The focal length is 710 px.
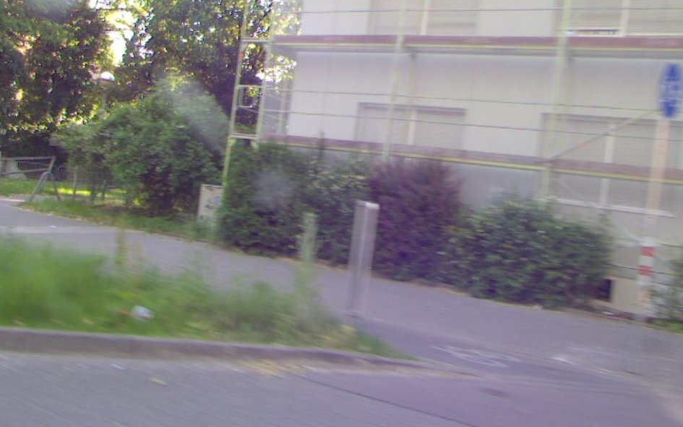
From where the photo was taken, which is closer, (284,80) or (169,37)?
(284,80)

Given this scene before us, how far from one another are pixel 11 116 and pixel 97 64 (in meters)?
6.10

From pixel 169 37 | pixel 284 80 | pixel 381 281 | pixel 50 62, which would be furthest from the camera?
pixel 50 62

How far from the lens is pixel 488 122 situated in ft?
43.9

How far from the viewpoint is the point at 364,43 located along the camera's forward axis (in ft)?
45.6

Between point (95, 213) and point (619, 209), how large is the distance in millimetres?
11556

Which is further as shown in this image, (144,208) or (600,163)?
(144,208)

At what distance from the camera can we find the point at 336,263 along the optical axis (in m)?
13.2

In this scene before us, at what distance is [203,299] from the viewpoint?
6662 mm

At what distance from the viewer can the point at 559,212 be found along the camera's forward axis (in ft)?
38.5

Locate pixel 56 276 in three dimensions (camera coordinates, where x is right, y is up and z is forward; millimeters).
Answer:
(-2509, -534, 6359)

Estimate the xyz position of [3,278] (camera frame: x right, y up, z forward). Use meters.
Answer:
(-2.96, -0.54, 6.34)

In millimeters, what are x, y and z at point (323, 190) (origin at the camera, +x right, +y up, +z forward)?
(-345, 416, 13563)

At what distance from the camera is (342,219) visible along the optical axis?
14.1 meters

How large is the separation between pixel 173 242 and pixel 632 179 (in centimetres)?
881

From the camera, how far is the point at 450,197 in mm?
12452

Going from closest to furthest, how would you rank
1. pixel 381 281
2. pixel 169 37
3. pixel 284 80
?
1. pixel 381 281
2. pixel 284 80
3. pixel 169 37

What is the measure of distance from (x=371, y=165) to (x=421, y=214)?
5.76 ft

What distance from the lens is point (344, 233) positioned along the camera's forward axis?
13.8 meters

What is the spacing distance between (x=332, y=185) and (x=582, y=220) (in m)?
4.61

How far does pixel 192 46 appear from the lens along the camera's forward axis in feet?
104

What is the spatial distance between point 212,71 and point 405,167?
72.9ft
